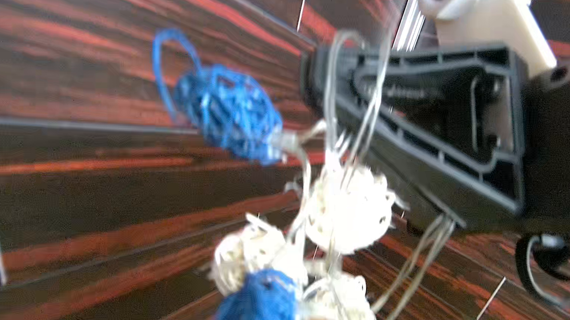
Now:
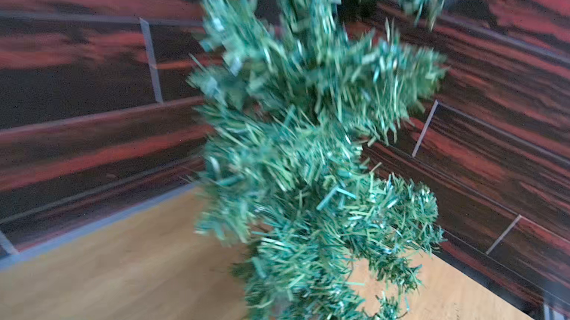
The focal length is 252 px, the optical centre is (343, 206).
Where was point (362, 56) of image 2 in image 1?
moved
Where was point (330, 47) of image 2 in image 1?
moved
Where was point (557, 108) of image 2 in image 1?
out of view
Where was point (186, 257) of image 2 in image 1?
out of view
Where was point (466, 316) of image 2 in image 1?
out of view
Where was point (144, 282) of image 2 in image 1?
out of view
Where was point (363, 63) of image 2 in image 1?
moved
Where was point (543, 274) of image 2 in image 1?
out of view
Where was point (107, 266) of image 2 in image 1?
out of view
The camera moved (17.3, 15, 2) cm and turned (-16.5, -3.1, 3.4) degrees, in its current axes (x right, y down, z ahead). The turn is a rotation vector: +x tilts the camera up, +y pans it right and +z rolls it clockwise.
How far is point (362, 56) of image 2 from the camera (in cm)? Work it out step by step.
Same point in image 1: it moved, so can't triangulate
Depth by eye ≈ 11.7 cm
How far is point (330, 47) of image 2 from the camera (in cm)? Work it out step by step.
Same point in image 1: it moved, so can't triangulate
Depth by eye ≈ 11.7 cm
